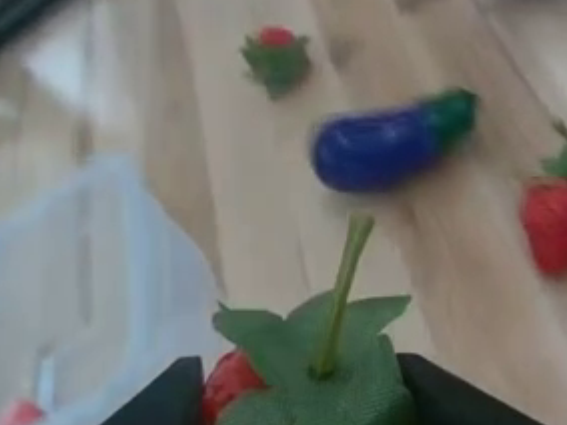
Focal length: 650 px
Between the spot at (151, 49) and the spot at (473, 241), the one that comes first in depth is the spot at (473, 241).
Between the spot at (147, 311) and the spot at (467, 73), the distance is 19 cm.
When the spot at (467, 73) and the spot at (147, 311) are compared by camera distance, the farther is the spot at (467, 73).
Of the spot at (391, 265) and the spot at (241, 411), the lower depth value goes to the spot at (241, 411).
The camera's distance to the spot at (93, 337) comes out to 35 cm.
